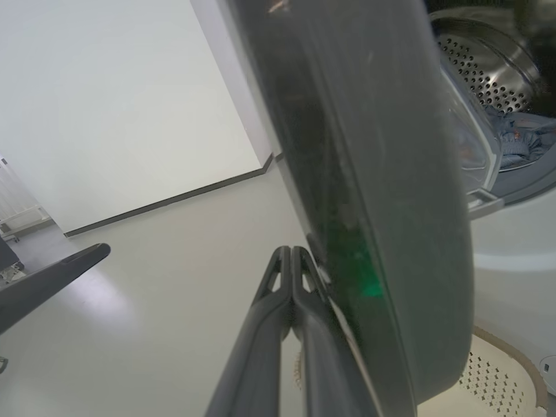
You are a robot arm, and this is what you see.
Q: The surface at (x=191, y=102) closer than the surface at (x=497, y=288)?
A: No.
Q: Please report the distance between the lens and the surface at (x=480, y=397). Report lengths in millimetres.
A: ~378 millimeters.
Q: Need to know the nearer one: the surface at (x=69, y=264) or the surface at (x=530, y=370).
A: The surface at (x=69, y=264).
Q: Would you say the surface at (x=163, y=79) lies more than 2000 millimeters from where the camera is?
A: No.
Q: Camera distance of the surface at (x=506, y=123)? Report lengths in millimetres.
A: ~389 millimeters.
